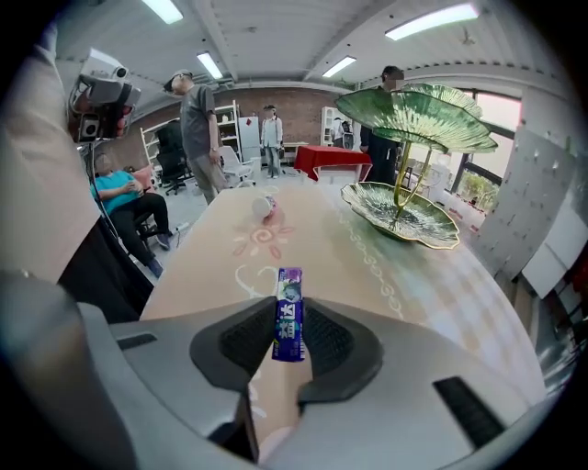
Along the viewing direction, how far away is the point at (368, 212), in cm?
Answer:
25.8 centimeters.
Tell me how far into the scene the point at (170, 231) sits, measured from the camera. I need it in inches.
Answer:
56.7 inches.
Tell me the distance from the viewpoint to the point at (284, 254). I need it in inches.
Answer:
7.8 inches.
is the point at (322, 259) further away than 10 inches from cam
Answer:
Nope.
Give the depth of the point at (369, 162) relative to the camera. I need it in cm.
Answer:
131.0 centimeters.
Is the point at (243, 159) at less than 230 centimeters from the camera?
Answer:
Nope.
